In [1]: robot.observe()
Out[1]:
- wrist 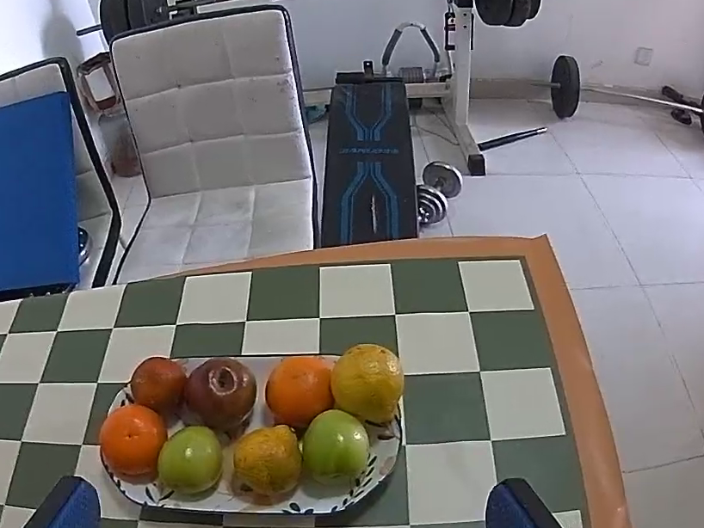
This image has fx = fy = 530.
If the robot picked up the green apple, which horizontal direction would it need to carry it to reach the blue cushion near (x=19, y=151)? Left.
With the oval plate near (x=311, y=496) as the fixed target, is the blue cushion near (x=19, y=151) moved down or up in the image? Down.
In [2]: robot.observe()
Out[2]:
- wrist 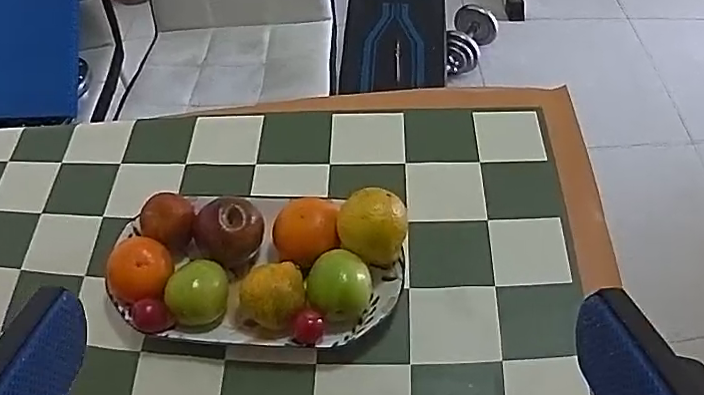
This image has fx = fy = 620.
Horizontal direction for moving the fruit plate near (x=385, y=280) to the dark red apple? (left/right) Left.
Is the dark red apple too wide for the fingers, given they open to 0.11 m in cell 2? No.
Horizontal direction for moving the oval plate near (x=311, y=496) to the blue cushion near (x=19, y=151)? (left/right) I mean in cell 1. Left.
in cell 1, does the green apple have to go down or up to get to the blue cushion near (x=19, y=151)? Up.
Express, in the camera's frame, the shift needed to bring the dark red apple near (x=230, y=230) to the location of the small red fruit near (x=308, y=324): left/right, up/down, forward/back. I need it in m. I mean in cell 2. Right: 0.07 m, down: 0.07 m, back: 0.05 m.
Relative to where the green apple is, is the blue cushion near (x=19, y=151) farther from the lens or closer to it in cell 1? Farther.
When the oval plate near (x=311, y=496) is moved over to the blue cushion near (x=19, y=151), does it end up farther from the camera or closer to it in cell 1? Farther.
